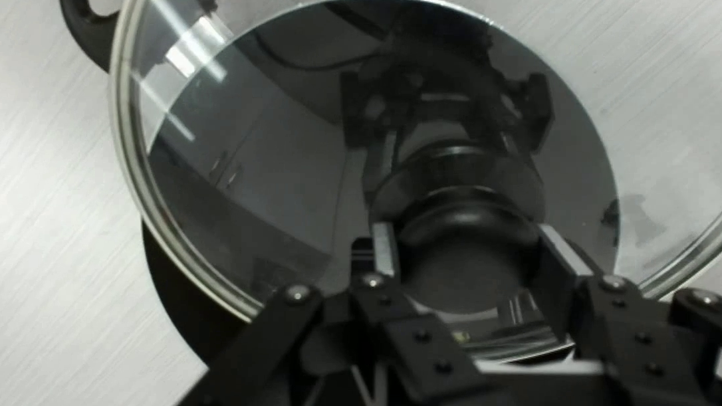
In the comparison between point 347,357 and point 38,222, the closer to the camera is point 347,357.
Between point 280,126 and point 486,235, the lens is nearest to point 486,235.
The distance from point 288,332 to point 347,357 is 0.8 in.
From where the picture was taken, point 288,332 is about 4.1 in away.
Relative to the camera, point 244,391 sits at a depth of 3.5 in.
